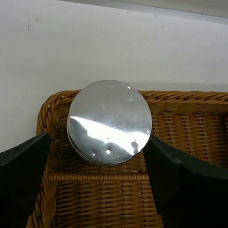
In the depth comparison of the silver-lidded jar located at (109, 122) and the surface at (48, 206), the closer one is the silver-lidded jar located at (109, 122).
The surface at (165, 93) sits 0.241 m from the camera.
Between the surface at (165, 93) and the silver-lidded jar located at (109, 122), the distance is 0.139 m.
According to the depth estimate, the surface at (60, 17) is 0.322 m from the camera.
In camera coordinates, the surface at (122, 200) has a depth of 0.252 m.
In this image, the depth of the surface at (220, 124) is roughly 0.293 m.
